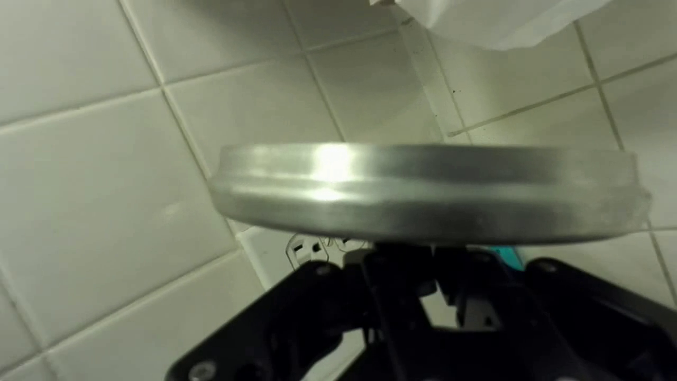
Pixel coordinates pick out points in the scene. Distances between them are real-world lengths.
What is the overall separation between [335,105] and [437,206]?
23.5 cm

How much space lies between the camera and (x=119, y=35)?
0.769 feet

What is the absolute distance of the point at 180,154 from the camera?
243mm

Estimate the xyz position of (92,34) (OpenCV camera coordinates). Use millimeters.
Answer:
(-145, -93, 227)

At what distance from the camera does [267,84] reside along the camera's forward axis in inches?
11.16

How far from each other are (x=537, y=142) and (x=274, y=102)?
21.0cm

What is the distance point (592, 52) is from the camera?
10.26 inches

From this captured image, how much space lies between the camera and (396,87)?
1.155 feet

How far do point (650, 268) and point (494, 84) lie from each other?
0.18 metres

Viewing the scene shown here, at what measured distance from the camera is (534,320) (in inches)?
3.55

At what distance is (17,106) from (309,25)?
0.20 m

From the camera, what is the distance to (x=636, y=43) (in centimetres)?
24.2

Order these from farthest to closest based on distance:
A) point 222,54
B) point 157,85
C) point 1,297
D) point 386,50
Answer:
point 386,50, point 222,54, point 157,85, point 1,297

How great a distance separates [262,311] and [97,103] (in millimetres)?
190

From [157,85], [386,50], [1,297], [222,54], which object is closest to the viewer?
[1,297]

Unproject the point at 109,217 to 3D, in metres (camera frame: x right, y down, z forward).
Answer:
(-0.130, 0.014, 0.218)

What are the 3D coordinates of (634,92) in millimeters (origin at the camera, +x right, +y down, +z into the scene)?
(190, -65, 252)

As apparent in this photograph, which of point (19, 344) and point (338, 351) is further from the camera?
point (338, 351)

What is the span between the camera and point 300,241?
10.90 inches

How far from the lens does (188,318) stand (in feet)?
0.76

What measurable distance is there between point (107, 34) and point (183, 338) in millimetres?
186

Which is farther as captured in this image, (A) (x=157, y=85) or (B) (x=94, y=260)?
(A) (x=157, y=85)

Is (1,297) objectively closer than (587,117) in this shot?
Yes
